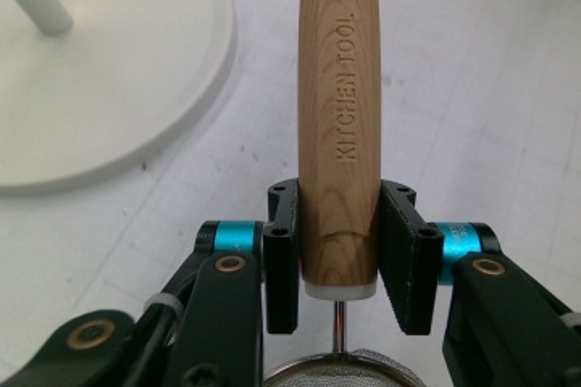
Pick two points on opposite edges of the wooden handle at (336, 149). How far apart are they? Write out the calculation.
Actual size ≈ 2.4 cm
Edges: (299, 149), (380, 149)
Size in pixels = 380 - 299 = 81 px
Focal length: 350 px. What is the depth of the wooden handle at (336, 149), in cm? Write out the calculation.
Depth = focal length · actual size / size in pixels = 350 · 2.4 / 81 = 10.4 cm
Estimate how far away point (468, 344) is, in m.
0.070
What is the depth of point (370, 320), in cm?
16.1
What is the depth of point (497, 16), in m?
0.235
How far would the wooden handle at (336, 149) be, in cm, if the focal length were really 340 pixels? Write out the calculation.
Depth = focal length · actual size / size in pixels = 340 · 2.4 / 81 = 10.1 cm
